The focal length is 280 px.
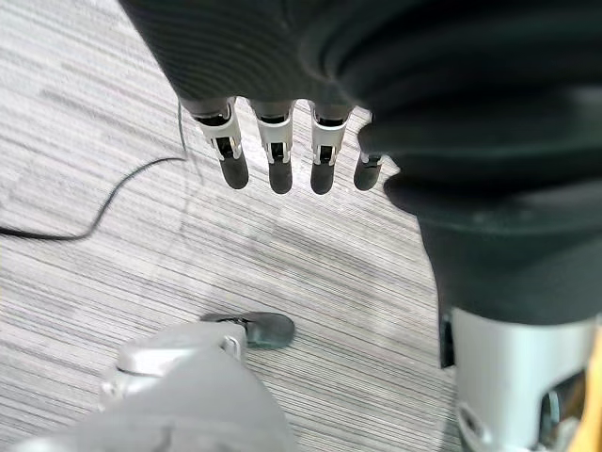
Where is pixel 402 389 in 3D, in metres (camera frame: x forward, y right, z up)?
(0.604, 0.197, -0.326)

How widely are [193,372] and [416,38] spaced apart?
0.845ft

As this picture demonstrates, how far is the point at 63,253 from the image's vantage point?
511 mm

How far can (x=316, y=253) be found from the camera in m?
0.61

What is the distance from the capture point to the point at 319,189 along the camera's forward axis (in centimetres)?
19.9

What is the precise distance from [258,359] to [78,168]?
500 millimetres

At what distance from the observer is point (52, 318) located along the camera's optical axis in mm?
492

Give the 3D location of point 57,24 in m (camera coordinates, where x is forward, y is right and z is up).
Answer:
(0.568, -0.514, 0.430)

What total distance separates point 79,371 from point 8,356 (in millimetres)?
114

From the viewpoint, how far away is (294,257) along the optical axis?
600 mm

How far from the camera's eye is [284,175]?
19.4 centimetres

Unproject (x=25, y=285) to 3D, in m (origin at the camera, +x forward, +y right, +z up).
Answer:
(0.491, -0.493, -0.087)

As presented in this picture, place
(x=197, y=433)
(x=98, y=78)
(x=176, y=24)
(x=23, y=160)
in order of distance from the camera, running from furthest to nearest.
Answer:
(x=98, y=78) > (x=23, y=160) > (x=197, y=433) > (x=176, y=24)

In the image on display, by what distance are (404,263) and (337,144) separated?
0.54 meters

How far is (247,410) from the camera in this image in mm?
198

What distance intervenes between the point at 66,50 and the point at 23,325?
1.746ft

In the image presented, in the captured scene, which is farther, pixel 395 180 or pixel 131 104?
pixel 131 104

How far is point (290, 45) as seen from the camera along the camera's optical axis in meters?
0.07

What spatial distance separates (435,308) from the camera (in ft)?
2.13

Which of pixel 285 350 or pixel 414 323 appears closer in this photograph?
pixel 285 350

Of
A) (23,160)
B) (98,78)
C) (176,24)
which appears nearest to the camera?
(176,24)

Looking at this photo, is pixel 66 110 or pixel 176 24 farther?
pixel 66 110

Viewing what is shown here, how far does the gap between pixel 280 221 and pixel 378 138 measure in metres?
0.55
